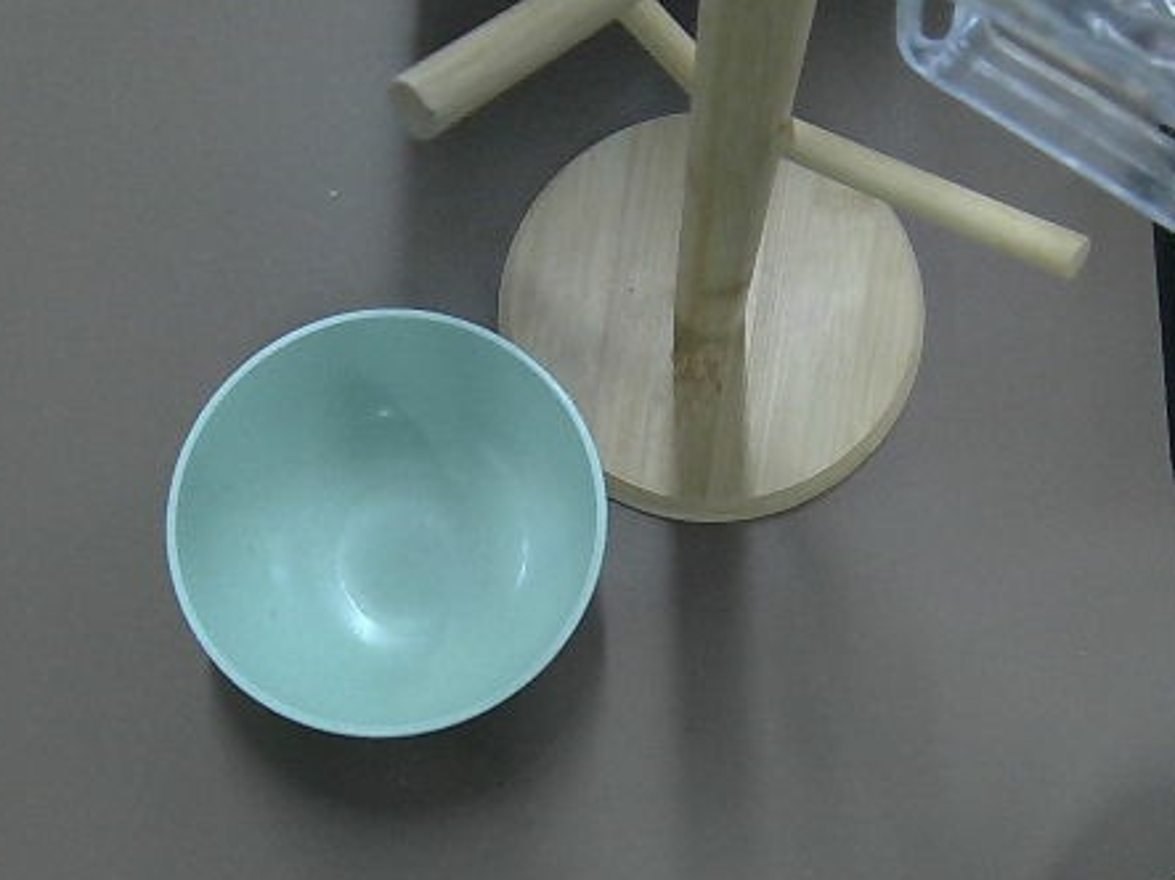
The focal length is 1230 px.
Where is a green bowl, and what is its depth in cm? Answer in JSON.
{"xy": [391, 486], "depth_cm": 42.8}
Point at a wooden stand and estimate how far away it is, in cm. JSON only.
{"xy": [720, 295], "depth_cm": 39.6}
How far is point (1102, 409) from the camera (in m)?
0.44
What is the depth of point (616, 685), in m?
0.43
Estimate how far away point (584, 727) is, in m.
0.42
